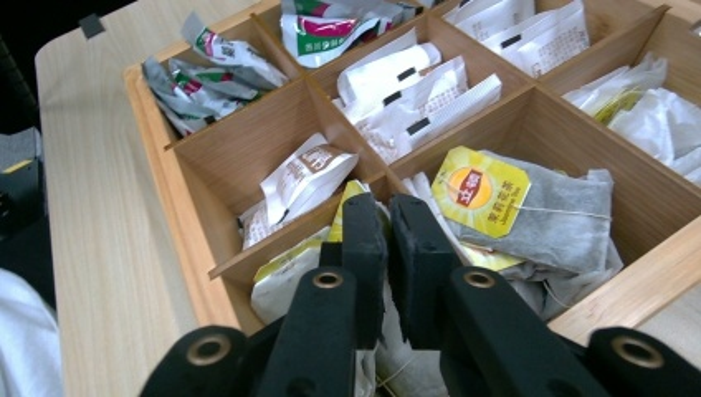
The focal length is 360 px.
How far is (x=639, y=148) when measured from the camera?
11.8cm

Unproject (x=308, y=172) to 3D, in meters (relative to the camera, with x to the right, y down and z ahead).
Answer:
(-0.018, -0.011, 0.156)

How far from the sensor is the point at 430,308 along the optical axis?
7.6 cm

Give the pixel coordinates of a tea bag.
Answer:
(338,224)

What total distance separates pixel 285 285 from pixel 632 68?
0.562ft

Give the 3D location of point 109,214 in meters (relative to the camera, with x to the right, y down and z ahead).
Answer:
(-0.164, 0.011, 0.245)

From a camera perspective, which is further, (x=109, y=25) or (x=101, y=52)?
(x=109, y=25)

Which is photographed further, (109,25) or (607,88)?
(109,25)

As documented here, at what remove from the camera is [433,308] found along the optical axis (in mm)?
75

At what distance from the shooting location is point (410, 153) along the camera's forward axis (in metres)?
0.133

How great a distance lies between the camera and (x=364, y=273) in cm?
7.5

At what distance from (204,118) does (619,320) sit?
167mm

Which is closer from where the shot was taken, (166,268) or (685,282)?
(685,282)

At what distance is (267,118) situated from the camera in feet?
0.563

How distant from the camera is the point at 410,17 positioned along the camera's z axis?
7.02 inches

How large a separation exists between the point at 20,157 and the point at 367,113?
1.702 m

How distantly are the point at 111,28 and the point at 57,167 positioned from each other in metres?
0.191

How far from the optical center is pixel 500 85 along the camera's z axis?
146 mm
